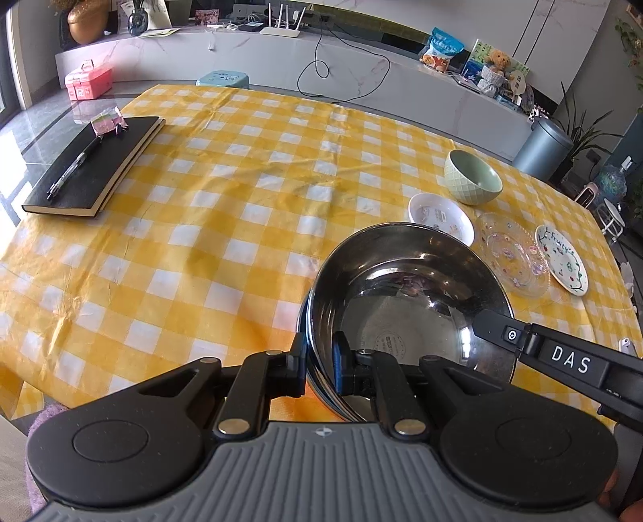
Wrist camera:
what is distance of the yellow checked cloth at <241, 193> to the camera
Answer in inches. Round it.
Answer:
13 inches.
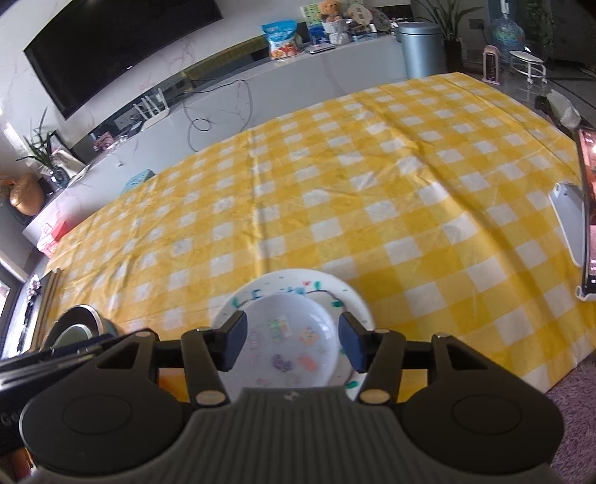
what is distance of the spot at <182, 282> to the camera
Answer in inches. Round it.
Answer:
13 inches.
